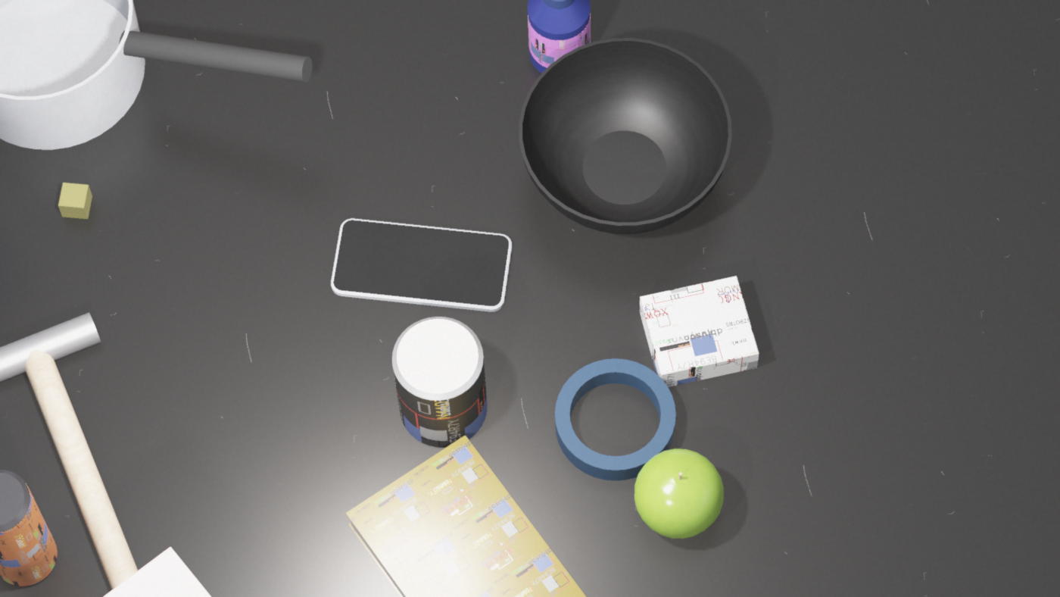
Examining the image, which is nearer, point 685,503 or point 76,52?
point 685,503

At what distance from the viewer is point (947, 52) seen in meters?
2.56

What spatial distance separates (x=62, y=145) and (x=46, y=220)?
72 millimetres

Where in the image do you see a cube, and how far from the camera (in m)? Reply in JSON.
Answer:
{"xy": [75, 201], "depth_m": 2.492}

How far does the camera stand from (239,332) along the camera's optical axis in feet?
8.07

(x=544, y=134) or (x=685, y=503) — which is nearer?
(x=685, y=503)

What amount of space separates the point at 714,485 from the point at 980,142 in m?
0.42

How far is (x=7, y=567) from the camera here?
7.621 ft

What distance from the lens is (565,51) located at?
251.8 cm

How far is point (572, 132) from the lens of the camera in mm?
2524

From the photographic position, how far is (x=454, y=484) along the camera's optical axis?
7.773ft

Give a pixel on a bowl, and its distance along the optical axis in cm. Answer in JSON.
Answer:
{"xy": [625, 135], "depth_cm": 253.0}

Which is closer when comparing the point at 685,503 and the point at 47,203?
the point at 685,503

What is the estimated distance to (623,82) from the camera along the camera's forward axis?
2.53 m

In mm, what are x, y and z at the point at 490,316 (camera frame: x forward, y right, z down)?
(2463, -34, 15)

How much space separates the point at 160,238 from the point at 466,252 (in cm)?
26.8

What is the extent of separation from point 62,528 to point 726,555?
0.55 meters

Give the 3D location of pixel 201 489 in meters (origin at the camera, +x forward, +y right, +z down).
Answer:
(2.400, -0.274, 0.160)

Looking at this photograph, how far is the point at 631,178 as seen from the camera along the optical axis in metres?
2.51
